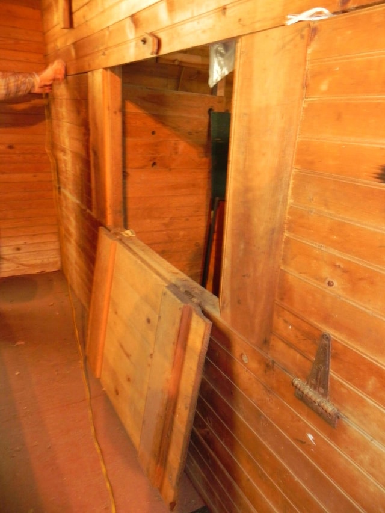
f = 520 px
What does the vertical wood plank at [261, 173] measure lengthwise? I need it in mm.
674 millimeters
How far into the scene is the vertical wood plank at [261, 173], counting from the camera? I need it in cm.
112.6 centimeters
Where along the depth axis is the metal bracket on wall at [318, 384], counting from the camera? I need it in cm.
108.7 centimeters
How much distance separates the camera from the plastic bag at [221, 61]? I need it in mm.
1370 millimeters
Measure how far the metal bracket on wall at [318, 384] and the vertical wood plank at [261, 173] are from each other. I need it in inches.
18.4 inches
